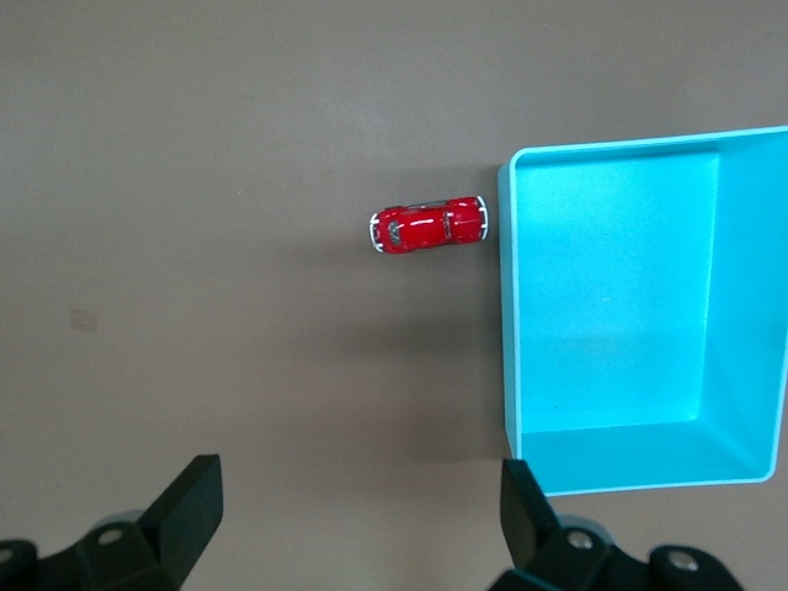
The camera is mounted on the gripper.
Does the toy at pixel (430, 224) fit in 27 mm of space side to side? no
